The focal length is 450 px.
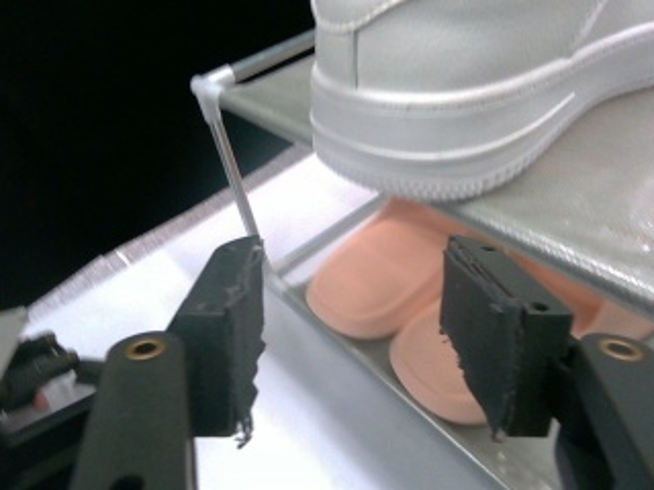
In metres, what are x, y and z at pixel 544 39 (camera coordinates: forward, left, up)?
(0.135, -0.066, 0.062)

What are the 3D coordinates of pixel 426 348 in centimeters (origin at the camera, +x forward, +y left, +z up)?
(29.3, -6.5, -6.8)

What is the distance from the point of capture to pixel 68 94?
100.4 cm

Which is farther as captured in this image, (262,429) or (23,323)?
(262,429)

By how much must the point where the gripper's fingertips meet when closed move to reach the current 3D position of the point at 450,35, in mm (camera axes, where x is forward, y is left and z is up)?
(11, -28, 65)

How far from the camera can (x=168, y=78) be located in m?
1.120

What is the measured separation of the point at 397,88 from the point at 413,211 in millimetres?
273

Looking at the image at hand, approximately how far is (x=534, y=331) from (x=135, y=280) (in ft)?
1.422

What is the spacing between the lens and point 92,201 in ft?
3.795

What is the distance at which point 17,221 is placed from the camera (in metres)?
1.061

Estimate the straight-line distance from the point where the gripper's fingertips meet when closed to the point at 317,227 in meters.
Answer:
0.340

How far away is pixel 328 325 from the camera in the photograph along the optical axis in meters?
0.336

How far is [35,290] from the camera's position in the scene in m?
1.180

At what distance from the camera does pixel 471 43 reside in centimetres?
12.6

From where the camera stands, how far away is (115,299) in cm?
42.6

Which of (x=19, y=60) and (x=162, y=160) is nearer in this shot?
(x=19, y=60)

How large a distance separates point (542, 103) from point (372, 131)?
0.058m

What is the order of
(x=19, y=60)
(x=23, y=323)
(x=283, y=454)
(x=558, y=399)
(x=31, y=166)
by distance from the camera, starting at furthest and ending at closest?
1. (x=31, y=166)
2. (x=19, y=60)
3. (x=283, y=454)
4. (x=23, y=323)
5. (x=558, y=399)

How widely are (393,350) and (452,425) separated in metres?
0.059

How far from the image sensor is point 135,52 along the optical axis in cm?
104.4

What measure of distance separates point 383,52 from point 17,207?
1.191 meters

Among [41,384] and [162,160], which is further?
[162,160]

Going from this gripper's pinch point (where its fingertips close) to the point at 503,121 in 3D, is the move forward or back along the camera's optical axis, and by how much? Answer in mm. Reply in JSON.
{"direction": "forward", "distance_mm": 28}

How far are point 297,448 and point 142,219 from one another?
1133 mm

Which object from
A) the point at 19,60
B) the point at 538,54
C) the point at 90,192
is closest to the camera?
the point at 538,54

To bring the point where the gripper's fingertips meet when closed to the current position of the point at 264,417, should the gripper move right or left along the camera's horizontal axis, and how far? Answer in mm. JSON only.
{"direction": "left", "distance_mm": 50}

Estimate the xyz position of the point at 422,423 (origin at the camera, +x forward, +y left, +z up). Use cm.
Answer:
(29.2, -6.2, -11.7)
